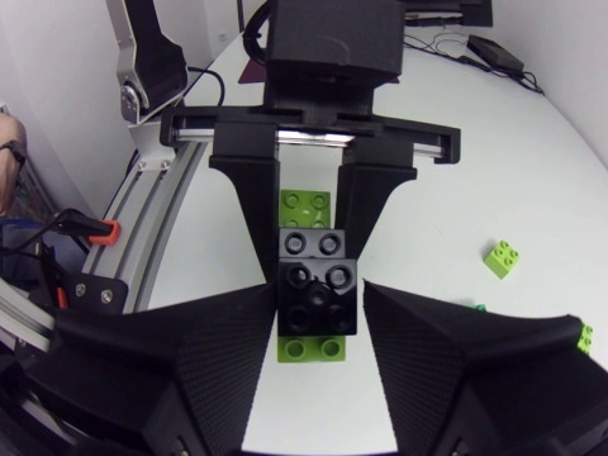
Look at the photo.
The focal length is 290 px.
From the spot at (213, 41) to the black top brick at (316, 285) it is 2927 millimetres.
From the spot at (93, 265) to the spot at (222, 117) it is 243 millimetres.
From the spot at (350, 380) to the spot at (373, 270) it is 113 millimetres.
